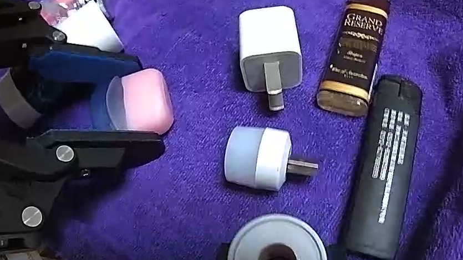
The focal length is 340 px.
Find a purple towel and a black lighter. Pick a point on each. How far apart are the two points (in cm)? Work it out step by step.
Purple towel: at (458, 36), depth: about 14.7 cm
Black lighter: at (375, 214), depth: about 12.1 cm
Offset in the image plane: about 10.0 cm
Depth offset = 14.7 - 12.1 = 2.6 cm
Straight-line distance = sqrt(offset in the image plane^2 + depth offset^2) = sqrt(10.0^2 + 2.6^2) = 10.3 cm
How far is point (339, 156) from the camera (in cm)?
14.1
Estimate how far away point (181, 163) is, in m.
0.145
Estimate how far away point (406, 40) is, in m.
0.159
